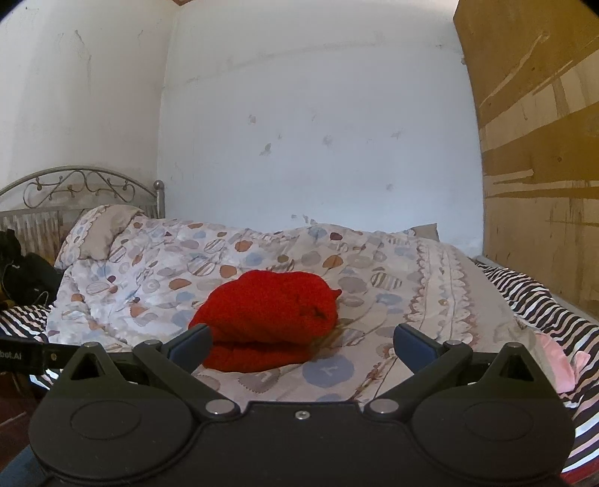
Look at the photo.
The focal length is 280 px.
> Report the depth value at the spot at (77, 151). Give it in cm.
120 centimeters, roughly.
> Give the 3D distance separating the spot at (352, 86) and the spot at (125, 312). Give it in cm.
173 centimeters
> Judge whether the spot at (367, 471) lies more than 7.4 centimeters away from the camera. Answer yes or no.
no
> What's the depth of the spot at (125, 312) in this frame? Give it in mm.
That's 546 millimeters.
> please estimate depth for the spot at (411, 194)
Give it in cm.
156 centimeters.
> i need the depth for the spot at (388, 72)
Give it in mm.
1448 millimeters or so.
